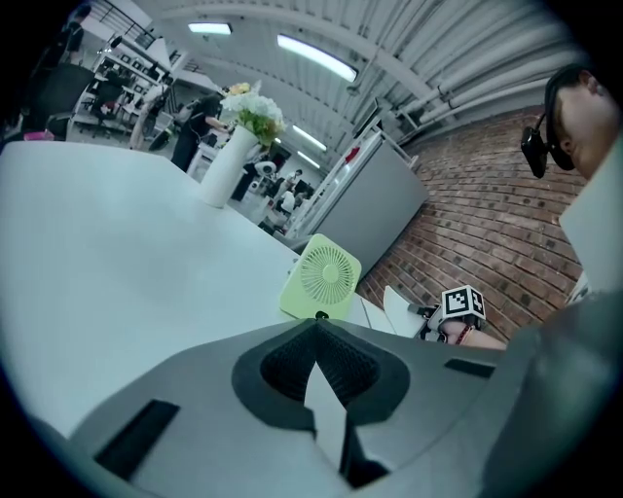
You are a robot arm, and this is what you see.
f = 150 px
Quick one: point (290, 245) nearer the lens than the page at pixel (398, 308)? Answer yes or no.
no

Quick one: point (415, 269) nearer the lens than point (335, 127)? Answer yes or no.
yes

Quick one: point (400, 185) nearer the lens than point (320, 152)? Answer yes or no.
yes

Quick one: point (423, 317) nearer the lens than point (353, 124)? Answer yes or no.
yes

how far between point (415, 269) and the page at pixel (398, 308)
[centimetres] Digits only.
51.7

